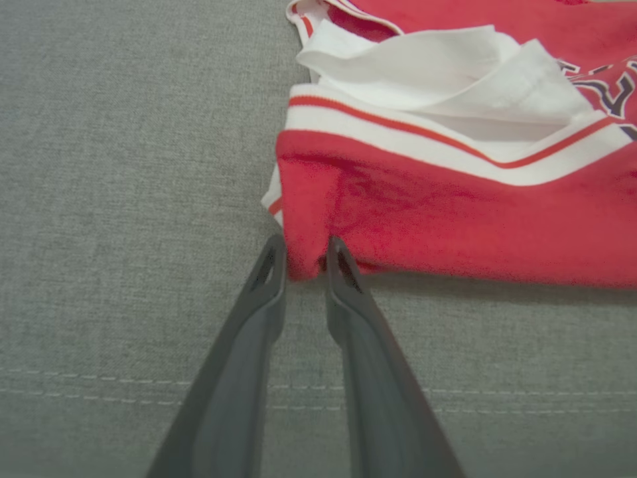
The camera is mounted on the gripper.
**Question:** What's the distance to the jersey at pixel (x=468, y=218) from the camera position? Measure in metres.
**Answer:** 0.128 metres

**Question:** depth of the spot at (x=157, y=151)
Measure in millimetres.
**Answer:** 130 millimetres

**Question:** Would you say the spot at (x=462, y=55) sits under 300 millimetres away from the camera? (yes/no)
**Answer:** yes

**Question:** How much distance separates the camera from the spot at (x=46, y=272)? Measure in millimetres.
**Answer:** 107 millimetres

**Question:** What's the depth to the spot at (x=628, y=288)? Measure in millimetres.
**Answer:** 141 millimetres

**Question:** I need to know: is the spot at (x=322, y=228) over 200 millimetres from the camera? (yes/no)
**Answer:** no

